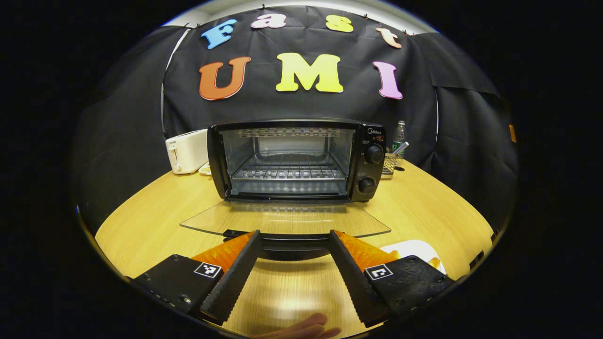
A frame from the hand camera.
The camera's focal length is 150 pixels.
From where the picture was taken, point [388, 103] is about 625mm away.
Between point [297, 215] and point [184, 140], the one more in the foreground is point [297, 215].
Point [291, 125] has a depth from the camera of 224mm.
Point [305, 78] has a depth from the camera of 583mm.
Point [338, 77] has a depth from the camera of 581mm.
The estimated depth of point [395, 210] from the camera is 268mm.
